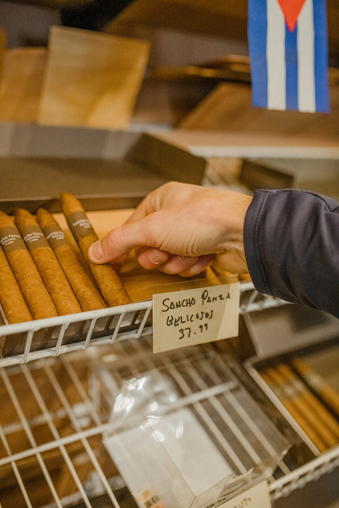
Okay, and how long is the white price card seen at (194, 316)? Report lengths in inches.
2.9 in
Depth of the cigar seen at (84, 243) from the viewer? Report lengths in inches.
15.3 in
How far is the cigar seen at (84, 243) located from the white price card seen at (194, 316)? Report lengths in inches.
4.4 in
Tell me if the cigar seen at (84, 243) is wider than 2 in. Yes or no?
No
